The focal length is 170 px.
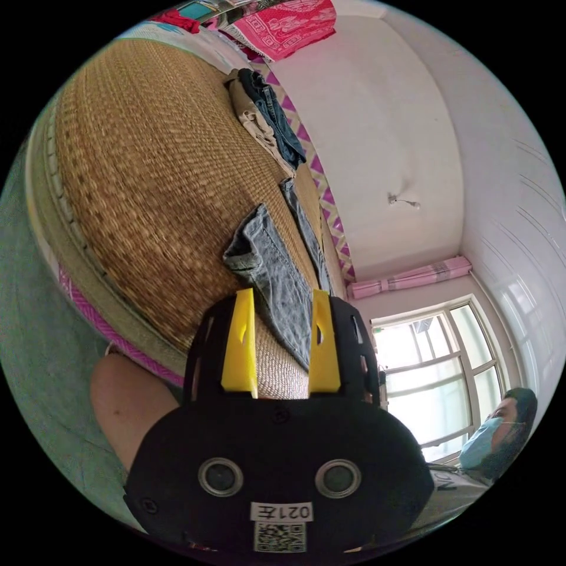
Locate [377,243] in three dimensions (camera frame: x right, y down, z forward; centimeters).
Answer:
(123.3, -57.1, 196.4)

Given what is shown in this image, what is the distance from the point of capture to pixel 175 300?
0.10 metres

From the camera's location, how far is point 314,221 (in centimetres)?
84.0

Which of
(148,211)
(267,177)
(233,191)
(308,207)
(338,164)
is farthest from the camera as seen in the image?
(338,164)

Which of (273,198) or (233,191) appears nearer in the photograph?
(233,191)

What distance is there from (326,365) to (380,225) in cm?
224.0

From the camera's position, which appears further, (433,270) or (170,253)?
(433,270)

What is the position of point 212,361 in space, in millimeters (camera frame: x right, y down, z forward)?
(-35, 35, 70)

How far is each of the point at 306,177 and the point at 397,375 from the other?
213.9cm

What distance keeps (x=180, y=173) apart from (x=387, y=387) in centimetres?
213.1

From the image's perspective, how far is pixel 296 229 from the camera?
0.45 m

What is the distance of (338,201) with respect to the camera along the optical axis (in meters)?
1.72

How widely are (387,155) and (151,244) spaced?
2134 mm

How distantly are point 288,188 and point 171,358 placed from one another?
0.48m

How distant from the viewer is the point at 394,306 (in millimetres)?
1897

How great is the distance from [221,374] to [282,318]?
17.3 centimetres

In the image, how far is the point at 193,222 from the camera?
0.13m

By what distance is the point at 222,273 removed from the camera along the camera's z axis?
153mm

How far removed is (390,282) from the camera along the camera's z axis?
2.02m

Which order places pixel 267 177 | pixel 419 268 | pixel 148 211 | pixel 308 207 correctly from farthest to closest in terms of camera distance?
pixel 419 268 → pixel 308 207 → pixel 267 177 → pixel 148 211

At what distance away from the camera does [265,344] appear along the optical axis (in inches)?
7.42

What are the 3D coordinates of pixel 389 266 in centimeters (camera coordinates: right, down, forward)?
(152.2, -29.9, 212.6)
